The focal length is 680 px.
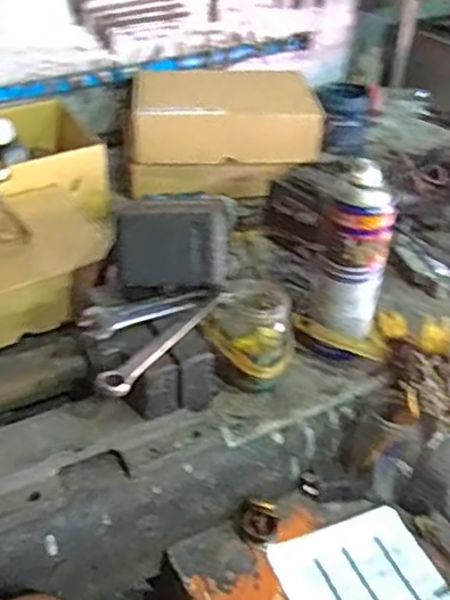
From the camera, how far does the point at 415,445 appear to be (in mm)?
662

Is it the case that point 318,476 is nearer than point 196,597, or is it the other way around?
point 196,597

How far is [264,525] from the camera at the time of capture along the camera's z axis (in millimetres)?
666

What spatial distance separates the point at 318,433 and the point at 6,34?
731mm

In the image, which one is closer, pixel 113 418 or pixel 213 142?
pixel 113 418

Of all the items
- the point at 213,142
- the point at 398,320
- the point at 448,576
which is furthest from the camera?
the point at 213,142

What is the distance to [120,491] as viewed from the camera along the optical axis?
0.61 m

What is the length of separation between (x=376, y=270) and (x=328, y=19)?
0.74 meters

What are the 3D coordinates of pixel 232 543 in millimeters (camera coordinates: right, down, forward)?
(6, 232, 662)

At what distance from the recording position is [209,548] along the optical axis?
2.182 ft

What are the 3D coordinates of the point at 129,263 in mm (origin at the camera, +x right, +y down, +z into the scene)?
(-94, -36, 651)

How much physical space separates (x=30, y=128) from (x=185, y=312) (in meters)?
0.56

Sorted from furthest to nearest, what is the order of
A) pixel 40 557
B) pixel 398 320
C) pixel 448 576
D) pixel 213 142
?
pixel 213 142
pixel 398 320
pixel 448 576
pixel 40 557

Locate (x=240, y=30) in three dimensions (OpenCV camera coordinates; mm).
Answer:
(26, -473, 1165)

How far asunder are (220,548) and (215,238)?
0.972 feet

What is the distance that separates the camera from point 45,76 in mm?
1042

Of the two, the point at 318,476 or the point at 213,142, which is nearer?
the point at 318,476

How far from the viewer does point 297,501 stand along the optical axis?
2.313ft

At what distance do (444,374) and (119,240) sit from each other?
34.6 centimetres

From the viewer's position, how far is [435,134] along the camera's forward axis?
1.29 metres

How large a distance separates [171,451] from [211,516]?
0.08 meters

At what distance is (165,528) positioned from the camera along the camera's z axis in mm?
652

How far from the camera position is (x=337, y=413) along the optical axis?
71.3 cm
